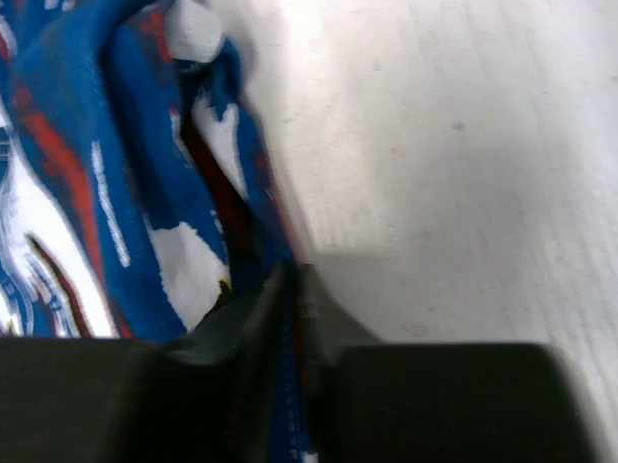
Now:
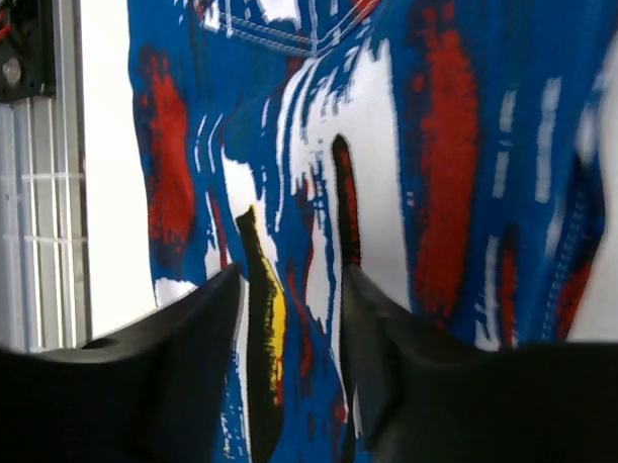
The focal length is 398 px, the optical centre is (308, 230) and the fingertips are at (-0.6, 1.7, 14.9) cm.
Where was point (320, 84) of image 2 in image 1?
[7, 188]
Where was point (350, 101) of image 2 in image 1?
[19, 200]
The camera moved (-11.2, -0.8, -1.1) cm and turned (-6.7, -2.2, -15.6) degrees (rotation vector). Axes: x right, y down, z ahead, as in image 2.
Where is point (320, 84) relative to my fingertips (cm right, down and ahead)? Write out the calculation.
Match in image 1: (7, 188)
Lens distortion: small
Without the rotation = (7, 188) rotated by (6.7, 2.2, 15.6) degrees = (50, 64)
Shift in x = 50 - 320 = -270 px
Pixels from centre = 50 - 308 = -258 px
Depth = (focal length * move right - pixels from centre * move ahead) / shift = (398 * (-11.2) - (-258) * (-1.1)) / (-270) = (-4457.6 - 283.8) / (-270) = -4741.4 / (-270) = 17.6 cm
Right of the camera = (x - centre x) * depth / focal length = (320 - 308) * 17.6 / 398 = 0.5 cm
Down from the camera = (y - centre y) * depth / focal length = (84 - 230) * 17.6 / 398 = -6.5 cm
From the fingertips = (right, down, depth) - fingertips = (0.5, -6.5, 17.6) - (-0.6, 1.7, 14.9) = (1.1, -8.2, 2.7) cm
Between the fingers? no
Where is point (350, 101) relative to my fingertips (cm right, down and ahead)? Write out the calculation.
Match in image 1: (19, 200)
Lens distortion: small
Without the rotation = (19, 200) rotated by (6.7, 2.2, 15.6) degrees = (59, 79)
Shift in x = 59 - 350 = -291 px
Pixels from centre = 59 - 308 = -249 px
Depth = (focal length * move right - pixels from centre * move ahead) / shift = (398 * (-11.2) - (-249) * (-1.1)) / (-291) = (-4457.6 - 273.9) / (-291) = -4731.5 / (-291) = 16.3 cm
Right of the camera = (x - centre x) * depth / focal length = (350 - 308) * 16.3 / 398 = 1.7 cm
Down from the camera = (y - centre y) * depth / focal length = (101 - 230) * 16.3 / 398 = -5.3 cm
From the fingertips = (right, down, depth) - fingertips = (1.7, -5.3, 16.3) - (-0.6, 1.7, 14.9) = (2.3, -7.0, 1.4) cm
Between the fingers? no
